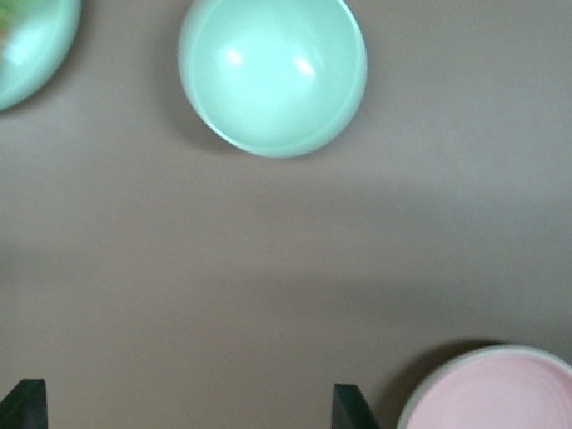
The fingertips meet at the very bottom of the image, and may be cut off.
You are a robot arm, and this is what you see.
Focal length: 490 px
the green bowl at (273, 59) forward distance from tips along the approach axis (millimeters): 253
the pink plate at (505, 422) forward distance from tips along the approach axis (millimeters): 282
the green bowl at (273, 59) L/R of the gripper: right
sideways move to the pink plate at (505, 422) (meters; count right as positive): +0.281
